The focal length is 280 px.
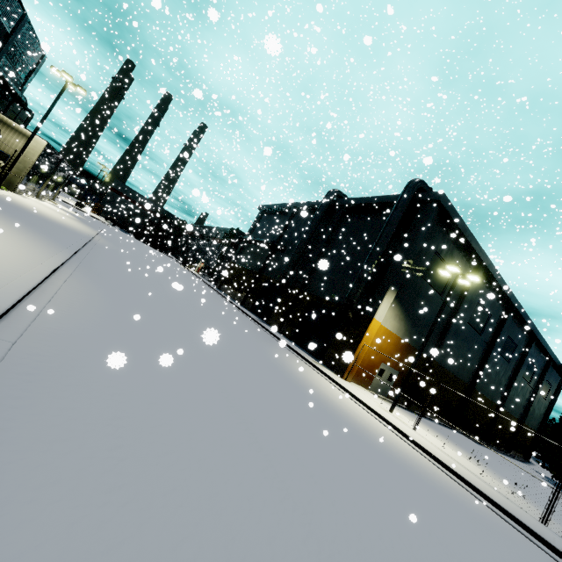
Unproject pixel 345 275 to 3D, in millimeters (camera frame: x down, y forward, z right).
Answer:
(-521, 25625, 5886)

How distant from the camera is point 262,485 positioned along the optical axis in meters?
4.50

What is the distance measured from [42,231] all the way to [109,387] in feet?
41.6

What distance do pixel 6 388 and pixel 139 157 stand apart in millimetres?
11580

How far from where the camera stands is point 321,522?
4.40 metres

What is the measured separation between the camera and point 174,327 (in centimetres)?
1069

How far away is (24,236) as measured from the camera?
10531 millimetres

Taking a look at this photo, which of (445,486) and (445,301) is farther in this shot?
(445,301)

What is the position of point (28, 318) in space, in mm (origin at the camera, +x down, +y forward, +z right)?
(721, 5430, -4878)

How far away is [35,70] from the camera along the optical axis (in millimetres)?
33688

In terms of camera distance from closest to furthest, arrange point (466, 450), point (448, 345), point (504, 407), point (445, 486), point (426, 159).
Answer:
point (426, 159) < point (445, 486) < point (466, 450) < point (448, 345) < point (504, 407)

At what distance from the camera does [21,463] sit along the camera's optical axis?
9.27 ft

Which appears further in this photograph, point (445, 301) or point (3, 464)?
point (445, 301)

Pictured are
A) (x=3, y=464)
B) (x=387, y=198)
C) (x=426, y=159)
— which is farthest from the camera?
(x=387, y=198)

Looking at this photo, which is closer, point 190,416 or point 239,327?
point 190,416

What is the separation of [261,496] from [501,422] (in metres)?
48.8

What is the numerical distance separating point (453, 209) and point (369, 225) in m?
6.84

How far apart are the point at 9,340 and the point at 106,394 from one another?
174 cm

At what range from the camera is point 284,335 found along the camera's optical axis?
92.2 feet

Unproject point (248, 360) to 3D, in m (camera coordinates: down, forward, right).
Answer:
(3.35, 11.86, -1.39)

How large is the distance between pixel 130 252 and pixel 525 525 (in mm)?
32554

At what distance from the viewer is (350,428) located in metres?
10.3

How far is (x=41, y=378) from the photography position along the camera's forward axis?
414cm
